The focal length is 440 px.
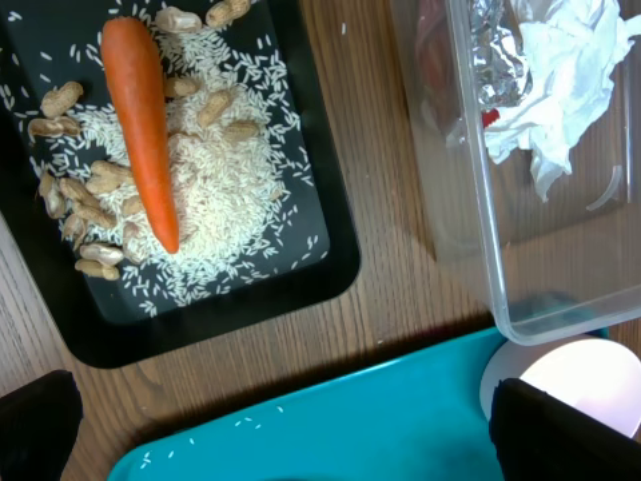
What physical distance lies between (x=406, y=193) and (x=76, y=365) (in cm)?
26.4

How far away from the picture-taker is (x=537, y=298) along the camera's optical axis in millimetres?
359

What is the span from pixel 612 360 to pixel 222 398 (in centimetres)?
28.8

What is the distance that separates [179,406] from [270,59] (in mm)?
254

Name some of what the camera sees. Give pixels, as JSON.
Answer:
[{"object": "clear tub", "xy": [486, 254]}]

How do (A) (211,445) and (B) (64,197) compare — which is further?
(A) (211,445)

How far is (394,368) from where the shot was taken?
346 mm

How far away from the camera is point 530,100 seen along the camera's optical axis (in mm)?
277

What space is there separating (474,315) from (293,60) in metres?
0.236

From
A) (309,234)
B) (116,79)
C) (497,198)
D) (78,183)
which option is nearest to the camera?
(116,79)

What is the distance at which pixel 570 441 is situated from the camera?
0.073 meters

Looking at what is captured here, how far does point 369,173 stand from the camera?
0.303m

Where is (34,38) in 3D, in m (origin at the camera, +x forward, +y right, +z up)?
(0.235, -0.164, 0.116)

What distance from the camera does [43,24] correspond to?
0.234 metres

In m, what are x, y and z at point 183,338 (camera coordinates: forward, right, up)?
(0.276, -0.090, -0.064)

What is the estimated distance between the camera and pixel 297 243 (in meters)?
0.302

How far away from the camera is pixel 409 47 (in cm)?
27.6

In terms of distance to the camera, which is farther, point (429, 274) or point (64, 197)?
point (429, 274)
